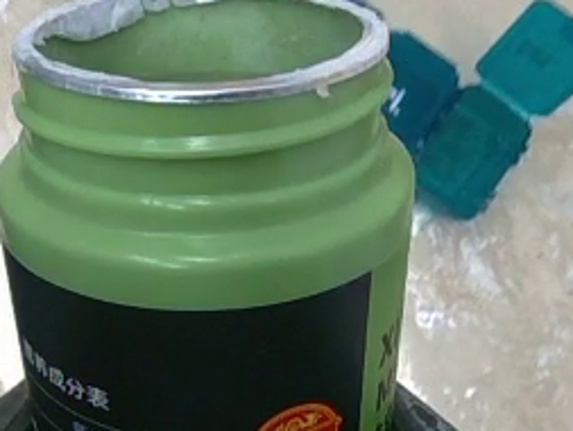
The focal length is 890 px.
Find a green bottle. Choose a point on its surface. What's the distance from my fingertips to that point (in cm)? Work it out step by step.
Where the fingertips would meet: pixel (218, 398), depth ≈ 14.9 cm
Green bottle: pixel (204, 184), depth ≈ 8.7 cm
Ahead = object depth - fingertip depth = 8.7 - 14.9 = -6.2 cm
Right of the fingertips ≈ -0.1 cm
Down from the fingertips ≈ -2.8 cm
Straight-line distance = sqrt(ahead^2 + right^2 + down^2) = sqrt((-6.2)^2 + (-0.1)^2 + (-2.8)^2) = 6.8 cm
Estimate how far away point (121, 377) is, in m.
0.096
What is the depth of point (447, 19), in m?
0.307
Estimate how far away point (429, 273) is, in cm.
31.0
